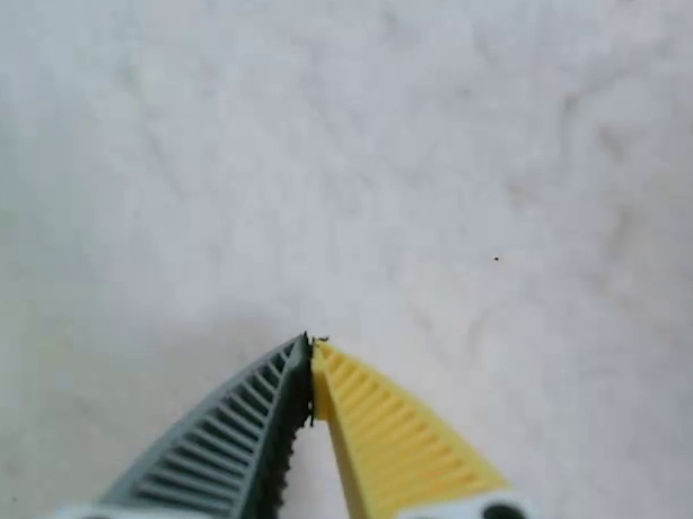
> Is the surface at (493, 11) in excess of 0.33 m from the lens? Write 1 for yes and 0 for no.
0
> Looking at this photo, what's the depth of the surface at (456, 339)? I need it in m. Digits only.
0.140
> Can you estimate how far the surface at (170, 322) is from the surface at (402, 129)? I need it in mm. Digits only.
88
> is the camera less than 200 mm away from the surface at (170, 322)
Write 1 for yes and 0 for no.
1
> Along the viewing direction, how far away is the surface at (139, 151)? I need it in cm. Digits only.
15.8
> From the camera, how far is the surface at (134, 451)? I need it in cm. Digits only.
13.9
